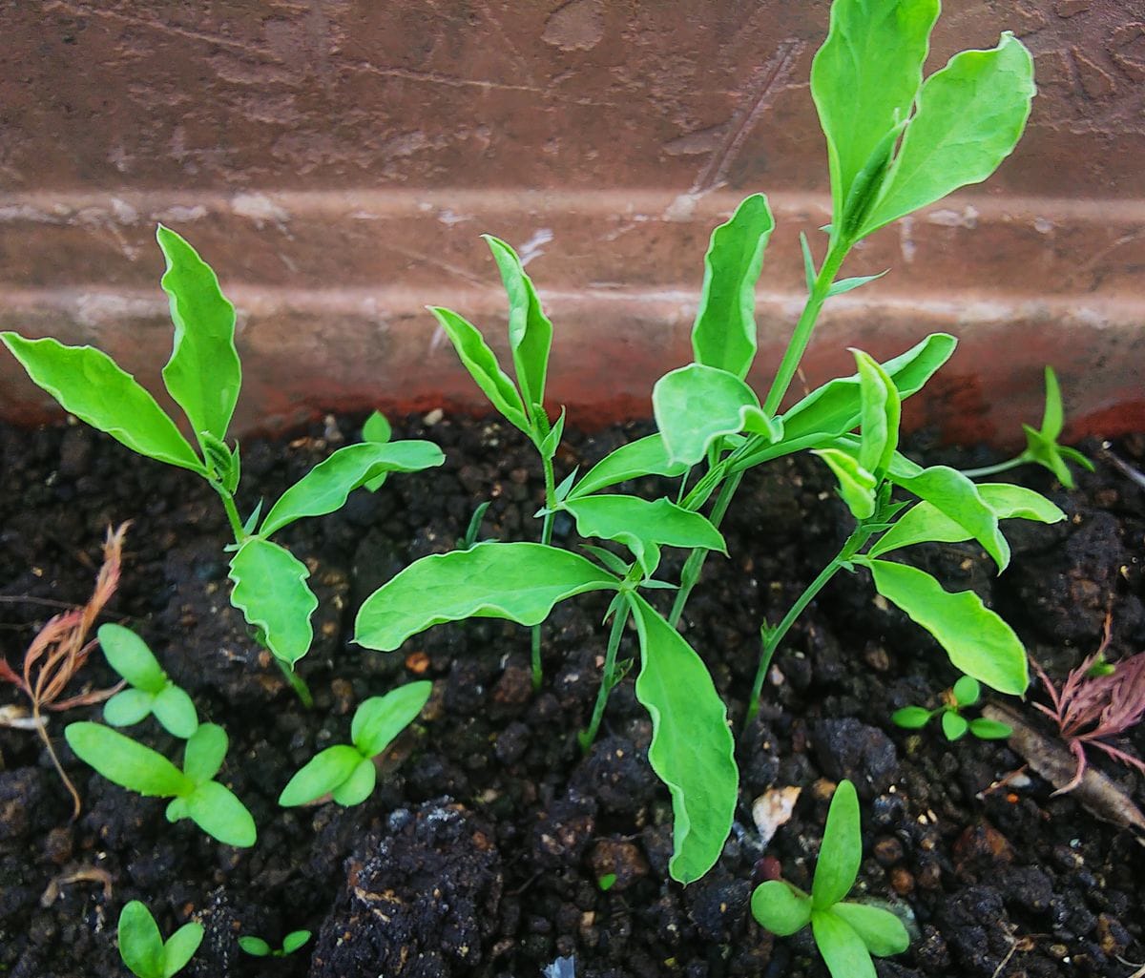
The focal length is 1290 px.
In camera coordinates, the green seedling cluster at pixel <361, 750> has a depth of 184 mm.
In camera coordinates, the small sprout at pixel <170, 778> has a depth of 180 mm.
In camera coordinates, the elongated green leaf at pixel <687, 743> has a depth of 154 mm.
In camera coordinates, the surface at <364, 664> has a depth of 202 mm.
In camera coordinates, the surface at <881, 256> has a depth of 210 mm.
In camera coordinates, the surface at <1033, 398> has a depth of 225 mm.
